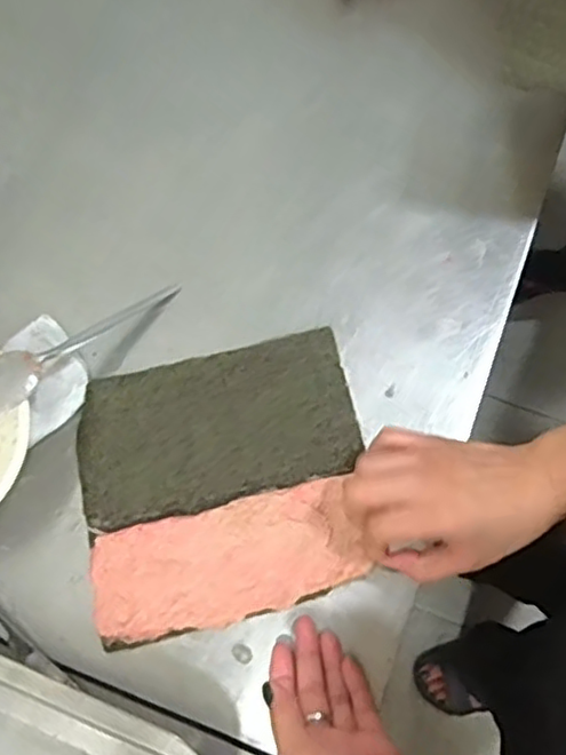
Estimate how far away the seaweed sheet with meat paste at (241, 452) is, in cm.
48.7
